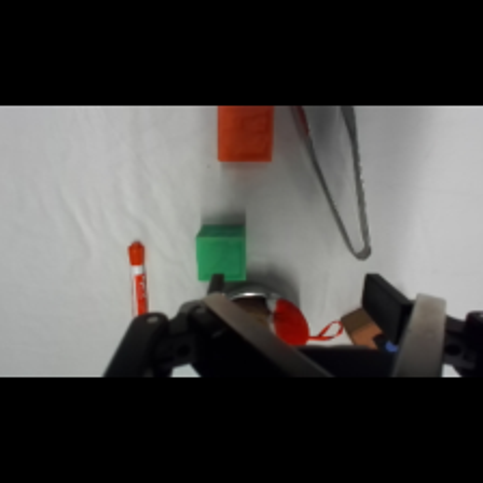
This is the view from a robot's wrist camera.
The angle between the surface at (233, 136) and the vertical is 88°.
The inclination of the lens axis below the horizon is 74°.
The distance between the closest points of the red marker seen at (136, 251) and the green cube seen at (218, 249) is 8.2 centimetres.
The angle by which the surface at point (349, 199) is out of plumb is 90°.
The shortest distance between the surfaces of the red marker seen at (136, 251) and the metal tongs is 23.7 centimetres.
